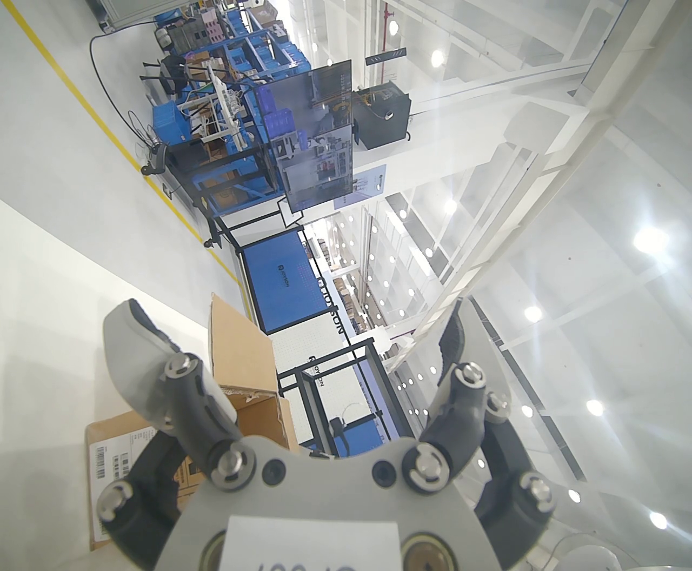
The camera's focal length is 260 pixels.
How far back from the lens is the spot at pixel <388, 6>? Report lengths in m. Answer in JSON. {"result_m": 3.70}
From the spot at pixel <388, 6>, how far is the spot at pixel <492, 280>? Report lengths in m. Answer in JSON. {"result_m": 4.92}
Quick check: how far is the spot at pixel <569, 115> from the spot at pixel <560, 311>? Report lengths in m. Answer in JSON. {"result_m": 2.75}
